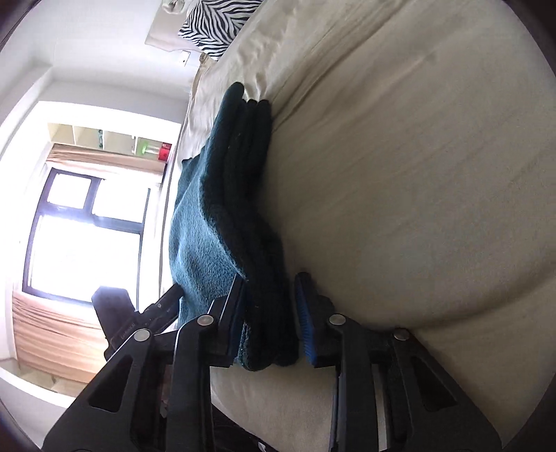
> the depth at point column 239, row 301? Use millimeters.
Somewhere near 96 mm.
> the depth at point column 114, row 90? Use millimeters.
Somewhere near 1542 mm.
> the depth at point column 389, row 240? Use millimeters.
Somewhere near 78 mm.
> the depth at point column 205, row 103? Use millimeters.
Somewhere near 528 mm.
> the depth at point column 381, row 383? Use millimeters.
Somewhere near 60 mm.
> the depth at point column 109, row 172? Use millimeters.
Somewhere near 2014 mm.
